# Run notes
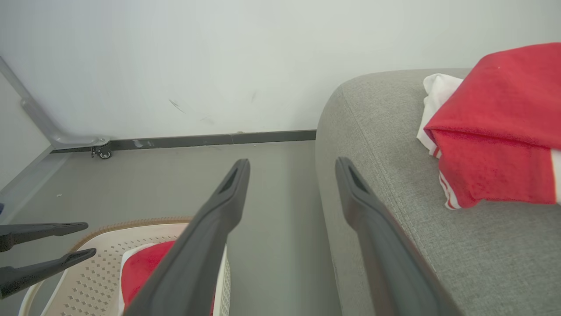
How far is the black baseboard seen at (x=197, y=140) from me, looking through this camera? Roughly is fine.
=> 84 centimeters
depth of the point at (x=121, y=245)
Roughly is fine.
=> 46 centimeters
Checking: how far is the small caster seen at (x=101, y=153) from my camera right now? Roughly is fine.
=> 81 centimeters
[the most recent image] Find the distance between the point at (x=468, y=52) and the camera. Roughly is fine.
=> 63 centimeters
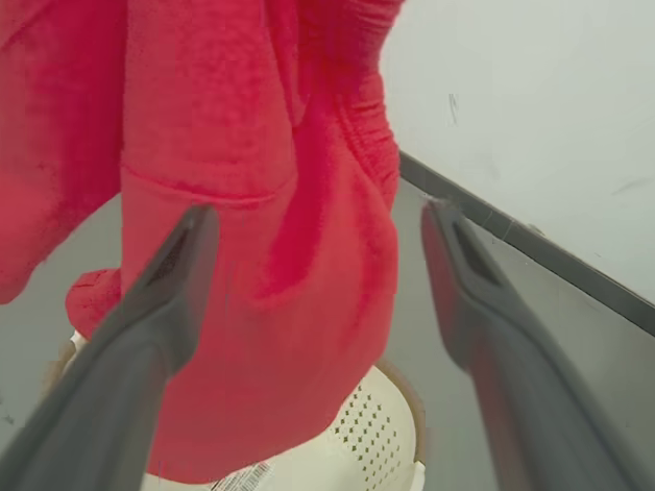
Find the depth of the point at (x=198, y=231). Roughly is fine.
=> 10 centimeters
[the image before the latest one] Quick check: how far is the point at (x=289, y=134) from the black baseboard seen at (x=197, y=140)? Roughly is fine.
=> 36 centimeters
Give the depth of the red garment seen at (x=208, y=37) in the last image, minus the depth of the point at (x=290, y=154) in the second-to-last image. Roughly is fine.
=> -66 centimeters
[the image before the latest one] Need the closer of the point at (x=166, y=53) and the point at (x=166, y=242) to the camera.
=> the point at (x=166, y=242)
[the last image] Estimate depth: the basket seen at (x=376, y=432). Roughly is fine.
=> 45 centimeters
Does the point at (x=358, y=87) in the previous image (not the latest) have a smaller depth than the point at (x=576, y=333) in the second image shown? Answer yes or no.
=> yes
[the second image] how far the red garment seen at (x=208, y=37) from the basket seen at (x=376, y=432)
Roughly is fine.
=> 39 centimeters
